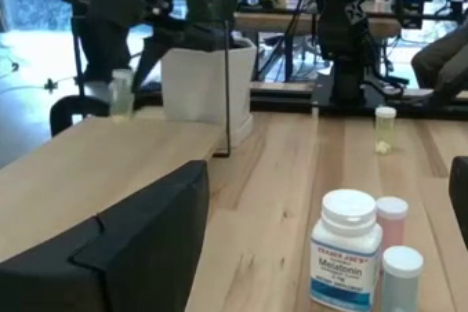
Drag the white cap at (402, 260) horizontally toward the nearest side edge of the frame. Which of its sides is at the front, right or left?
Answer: right
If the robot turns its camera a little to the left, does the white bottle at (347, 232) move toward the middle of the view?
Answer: no
